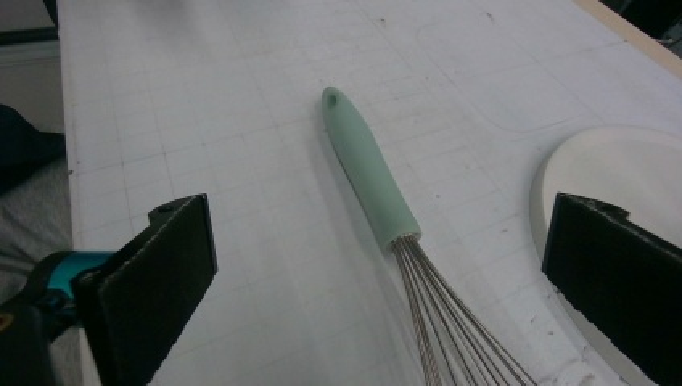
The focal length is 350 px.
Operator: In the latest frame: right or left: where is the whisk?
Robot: Right.
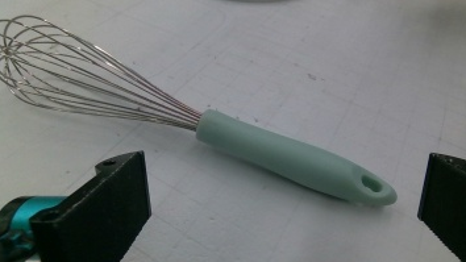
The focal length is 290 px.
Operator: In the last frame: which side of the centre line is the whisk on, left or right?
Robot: Left.
